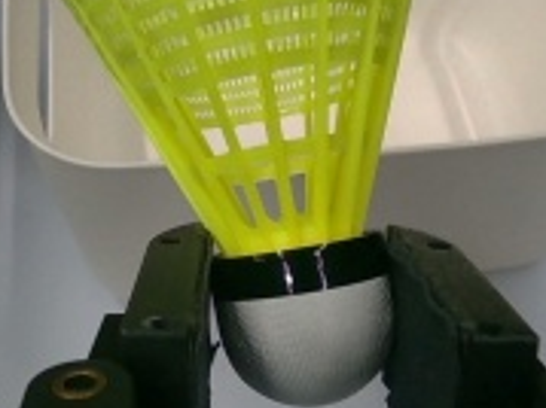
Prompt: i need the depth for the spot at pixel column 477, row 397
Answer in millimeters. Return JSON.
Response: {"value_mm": 72}

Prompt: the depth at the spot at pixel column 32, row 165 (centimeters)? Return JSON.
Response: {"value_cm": 35.7}

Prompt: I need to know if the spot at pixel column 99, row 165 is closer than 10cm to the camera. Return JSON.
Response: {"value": false}

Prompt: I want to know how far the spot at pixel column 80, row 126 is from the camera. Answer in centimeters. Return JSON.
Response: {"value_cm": 31.0}

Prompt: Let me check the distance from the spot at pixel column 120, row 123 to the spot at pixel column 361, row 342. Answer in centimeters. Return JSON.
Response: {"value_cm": 30.8}

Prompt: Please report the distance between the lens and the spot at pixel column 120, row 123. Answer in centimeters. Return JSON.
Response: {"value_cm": 37.2}

